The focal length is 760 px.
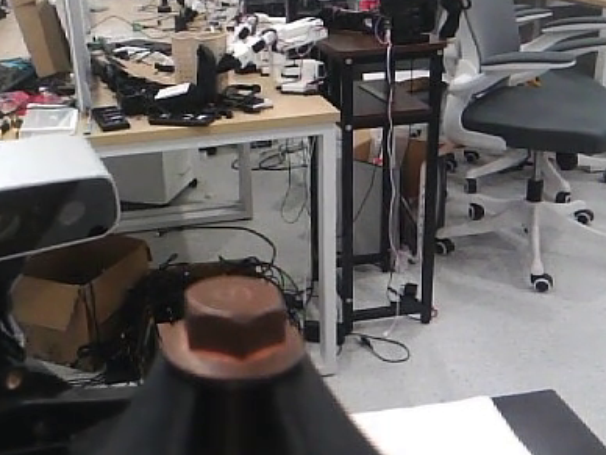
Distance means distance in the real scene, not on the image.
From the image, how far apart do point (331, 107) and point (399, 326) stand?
80.2 cm

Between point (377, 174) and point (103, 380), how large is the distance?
1115mm

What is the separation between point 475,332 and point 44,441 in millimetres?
2218

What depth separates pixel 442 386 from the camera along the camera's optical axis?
6.807ft

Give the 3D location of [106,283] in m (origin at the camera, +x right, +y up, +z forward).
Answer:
(-0.561, -0.162, 2.154)

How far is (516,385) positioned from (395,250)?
729 millimetres

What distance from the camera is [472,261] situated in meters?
2.758

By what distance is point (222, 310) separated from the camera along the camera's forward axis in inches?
4.02

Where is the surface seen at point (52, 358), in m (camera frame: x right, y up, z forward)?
(-0.730, -0.383, 2.191)

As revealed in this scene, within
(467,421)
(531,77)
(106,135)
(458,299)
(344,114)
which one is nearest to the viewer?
(467,421)

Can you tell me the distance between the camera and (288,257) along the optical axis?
9.065 ft

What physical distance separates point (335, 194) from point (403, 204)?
2.585ft

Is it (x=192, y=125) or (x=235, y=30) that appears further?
(x=235, y=30)

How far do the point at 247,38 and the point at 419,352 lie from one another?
1.006m

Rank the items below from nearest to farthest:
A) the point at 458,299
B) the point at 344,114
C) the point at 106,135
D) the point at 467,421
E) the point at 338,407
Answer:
the point at 338,407 < the point at 467,421 < the point at 106,135 < the point at 344,114 < the point at 458,299

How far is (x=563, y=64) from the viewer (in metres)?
2.405

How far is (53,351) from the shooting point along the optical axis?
2176 mm

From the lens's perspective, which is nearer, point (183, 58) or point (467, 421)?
point (467, 421)

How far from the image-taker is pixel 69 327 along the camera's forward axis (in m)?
2.110

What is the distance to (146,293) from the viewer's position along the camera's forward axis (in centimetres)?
215.2

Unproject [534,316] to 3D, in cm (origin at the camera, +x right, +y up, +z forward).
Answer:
(69.5, -26.6, 240.6)

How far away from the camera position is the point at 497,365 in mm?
2173

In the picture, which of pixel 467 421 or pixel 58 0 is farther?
pixel 58 0
